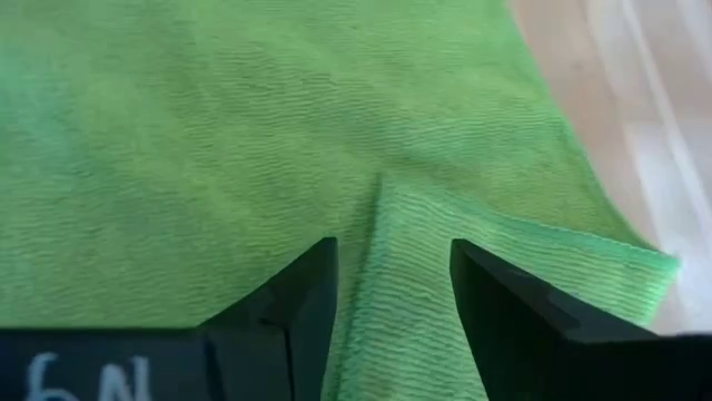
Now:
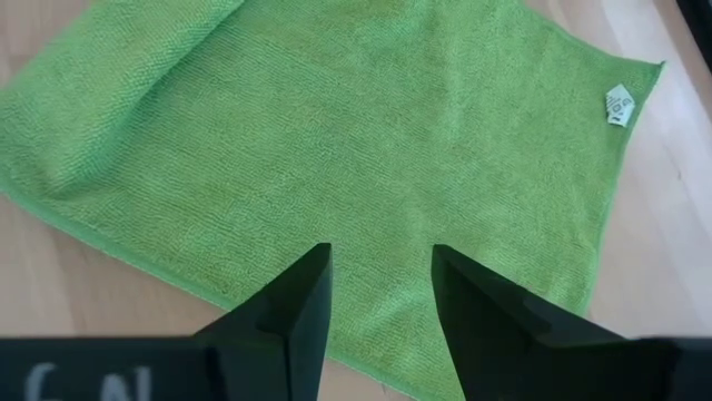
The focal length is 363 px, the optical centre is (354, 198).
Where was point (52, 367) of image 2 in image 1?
on the gripper
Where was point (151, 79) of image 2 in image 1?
out of view
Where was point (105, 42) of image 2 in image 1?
out of view
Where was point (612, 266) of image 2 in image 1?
out of view
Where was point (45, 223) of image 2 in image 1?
out of view
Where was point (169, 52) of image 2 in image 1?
out of view
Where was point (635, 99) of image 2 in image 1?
out of view
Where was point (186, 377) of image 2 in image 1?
on the gripper
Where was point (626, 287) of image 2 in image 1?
out of view
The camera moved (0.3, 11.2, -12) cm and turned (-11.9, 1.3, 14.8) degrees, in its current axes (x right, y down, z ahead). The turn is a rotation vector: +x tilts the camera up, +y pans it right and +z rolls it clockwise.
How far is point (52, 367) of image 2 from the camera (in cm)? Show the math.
Match in image 1: it moves with the camera, so can't triangulate
Estimated depth ≈ 3.4 cm
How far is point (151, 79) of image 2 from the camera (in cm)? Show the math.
Match in image 1: out of view, so can't triangulate
Estimated depth ≈ 19.4 cm
